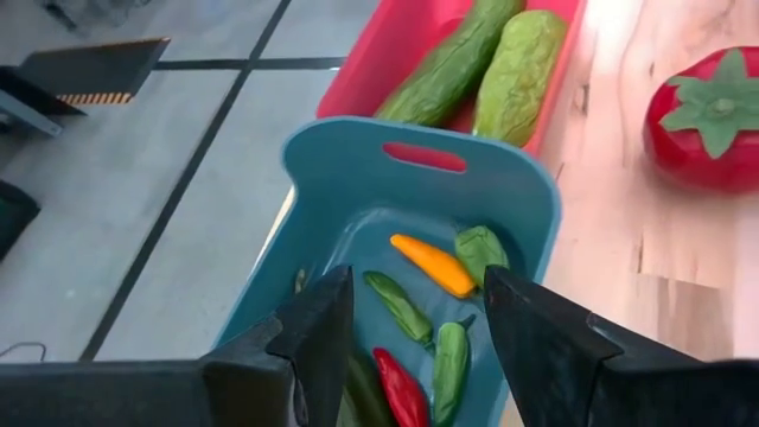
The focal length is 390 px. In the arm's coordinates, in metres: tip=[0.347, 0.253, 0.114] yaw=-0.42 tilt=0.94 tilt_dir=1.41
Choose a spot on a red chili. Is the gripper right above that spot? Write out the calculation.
Red chili: pixel (404, 393)
Going straight down, the gripper lands at: (474, 359)
Offset right in the picture ≈ -0.036 m
Offset up in the picture ≈ -0.015 m
Picture right, in the arm's axes = (cos(yaw), sin(yaw)) = (cos(-0.42), sin(-0.42)) = (0.913, -0.408)
Picture up, in the arm's axes = (-sin(yaw), cos(yaw)) = (0.408, 0.913)
Move = offset right × picture right + offset up × picture up = -0.036 × (0.913, -0.408) + (-0.015) × (0.408, 0.913) = (-0.039, 0.001) m
Target = tip + move = (0.347, 0.253) + (-0.039, 0.001) = (0.308, 0.254) m
Length of the move = √((-0.039)² + 0.001²) = 0.039 m
Lined up (within 0.02 m)? 0.039 ≥ 0.02, so no
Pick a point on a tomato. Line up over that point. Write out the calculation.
Tomato: pixel (726, 173)
Going straight down, the gripper lands at: (474, 359)
Offset right in the picture ≈ 0.121 m
Offset up in the picture ≈ 0.062 m
Picture right, in the arm's axes = (cos(yaw), sin(yaw)) = (cos(-0.42), sin(-0.42)) = (0.913, -0.408)
Picture up, in the arm's axes = (-sin(yaw), cos(yaw)) = (0.408, 0.913)
Move = offset right × picture right + offset up × picture up = 0.121 × (0.913, -0.408) + 0.062 × (0.408, 0.913) = (0.136, 0.007) m
Target = tip + move = (0.347, 0.253) + (0.136, 0.007) = (0.483, 0.260) m
Length of the move = √(0.136² + 0.007²) = 0.136 m
Lined up before the move (within 0.02 m)? 0.136 ≥ 0.02, so no
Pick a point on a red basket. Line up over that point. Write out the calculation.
Red basket: pixel (409, 25)
Going straight down, the gripper lands at: (474, 359)
Offset right in the picture ≈ -0.014 m
Offset up in the picture ≈ 0.234 m
Picture right, in the arm's axes = (cos(yaw), sin(yaw)) = (cos(-0.42), sin(-0.42)) = (0.913, -0.408)
Picture up, in the arm's axes = (-sin(yaw), cos(yaw)) = (0.408, 0.913)
Move = offset right × picture right + offset up × picture up = -0.014 × (0.913, -0.408) + 0.234 × (0.408, 0.913) = (0.083, 0.219) m
Target = tip + move = (0.347, 0.253) + (0.083, 0.219) = (0.430, 0.472) m
Length of the move = √(0.083² + 0.219²) = 0.234 m
Lined up before the move (within 0.02 m)? 0.234 ≥ 0.02, so no
